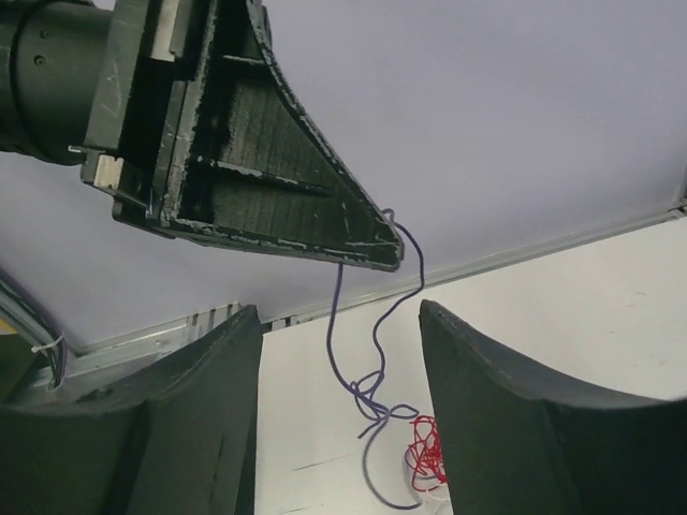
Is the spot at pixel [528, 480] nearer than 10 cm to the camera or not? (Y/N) Y
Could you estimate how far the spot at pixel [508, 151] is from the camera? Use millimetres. approximately 553 mm
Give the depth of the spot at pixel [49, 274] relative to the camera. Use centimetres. approximately 59.0 cm
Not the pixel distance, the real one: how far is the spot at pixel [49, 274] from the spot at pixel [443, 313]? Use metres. approximately 0.644 m
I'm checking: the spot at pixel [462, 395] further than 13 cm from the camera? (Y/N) N
